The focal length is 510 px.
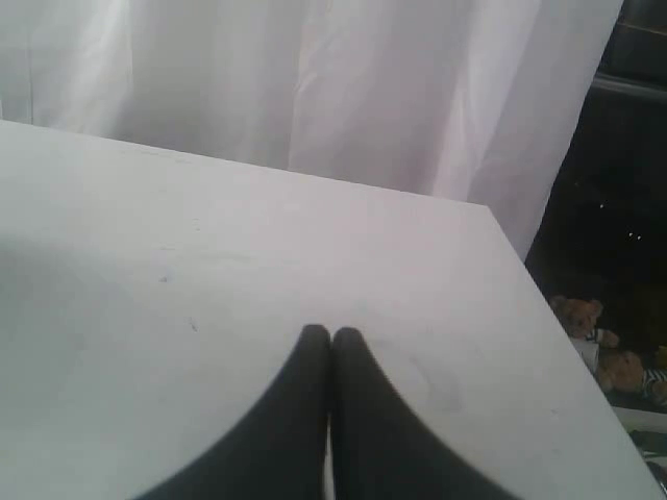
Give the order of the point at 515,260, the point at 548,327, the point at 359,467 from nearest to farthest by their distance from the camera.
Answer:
the point at 359,467 < the point at 548,327 < the point at 515,260

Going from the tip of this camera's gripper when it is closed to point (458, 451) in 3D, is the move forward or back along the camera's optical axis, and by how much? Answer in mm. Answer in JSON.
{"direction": "forward", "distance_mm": 228}

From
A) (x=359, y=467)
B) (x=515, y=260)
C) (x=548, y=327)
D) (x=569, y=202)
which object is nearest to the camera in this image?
(x=359, y=467)

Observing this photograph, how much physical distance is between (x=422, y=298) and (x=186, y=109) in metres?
0.47

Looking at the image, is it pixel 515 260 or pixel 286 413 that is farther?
pixel 515 260

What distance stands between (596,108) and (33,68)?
1.27m

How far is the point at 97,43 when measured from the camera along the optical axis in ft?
2.42

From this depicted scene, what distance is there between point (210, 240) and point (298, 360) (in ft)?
1.48

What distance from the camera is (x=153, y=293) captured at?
438 mm

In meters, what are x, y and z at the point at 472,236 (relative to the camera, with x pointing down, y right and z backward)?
(0.012, 0.179, -0.656)

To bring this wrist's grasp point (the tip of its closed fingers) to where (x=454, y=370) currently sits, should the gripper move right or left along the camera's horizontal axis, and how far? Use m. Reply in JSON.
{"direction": "right", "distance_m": 0.100}

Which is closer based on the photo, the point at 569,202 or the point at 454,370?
the point at 454,370

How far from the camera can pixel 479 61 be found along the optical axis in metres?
0.74

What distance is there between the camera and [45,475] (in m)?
0.28

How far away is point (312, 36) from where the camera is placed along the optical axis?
2.370 ft

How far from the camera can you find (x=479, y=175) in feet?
2.65

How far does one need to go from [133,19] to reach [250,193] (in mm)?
303

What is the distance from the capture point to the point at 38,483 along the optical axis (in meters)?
0.28

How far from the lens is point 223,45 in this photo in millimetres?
723

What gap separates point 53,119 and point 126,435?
644 mm

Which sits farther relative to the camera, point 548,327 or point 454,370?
point 548,327

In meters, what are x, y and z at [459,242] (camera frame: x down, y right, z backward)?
(0.018, 0.156, -0.634)

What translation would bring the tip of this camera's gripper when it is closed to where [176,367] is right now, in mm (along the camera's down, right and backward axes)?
(68, -111, -249)

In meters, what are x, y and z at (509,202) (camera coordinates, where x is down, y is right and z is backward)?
(-0.040, 0.283, -0.826)

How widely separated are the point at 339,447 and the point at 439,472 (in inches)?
1.08

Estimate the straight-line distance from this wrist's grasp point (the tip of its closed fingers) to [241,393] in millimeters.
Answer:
260

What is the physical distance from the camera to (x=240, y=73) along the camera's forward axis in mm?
740
